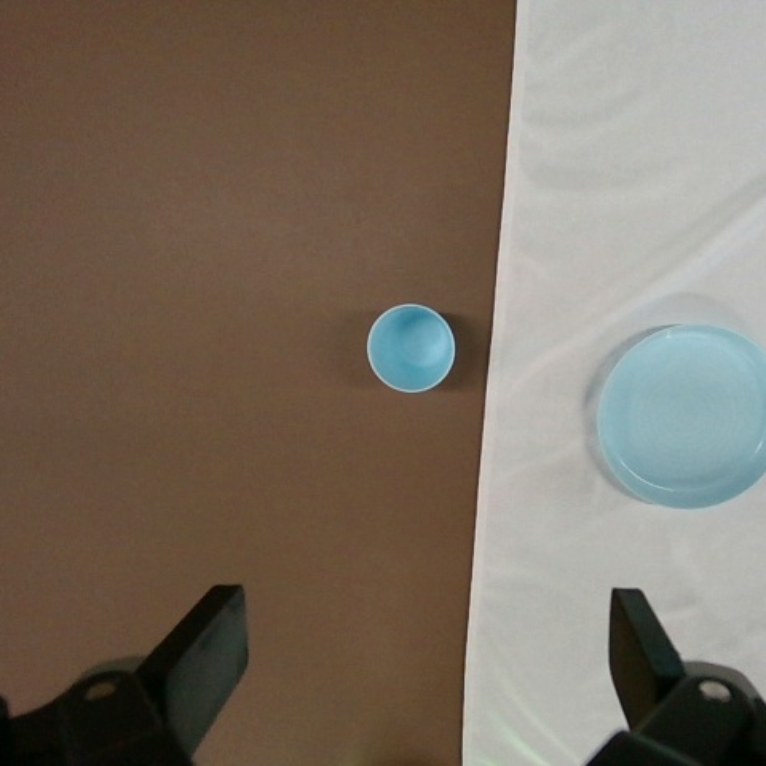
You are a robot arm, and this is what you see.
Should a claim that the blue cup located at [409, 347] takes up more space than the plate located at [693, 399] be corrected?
yes

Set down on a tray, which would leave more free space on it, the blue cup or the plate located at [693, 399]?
the blue cup

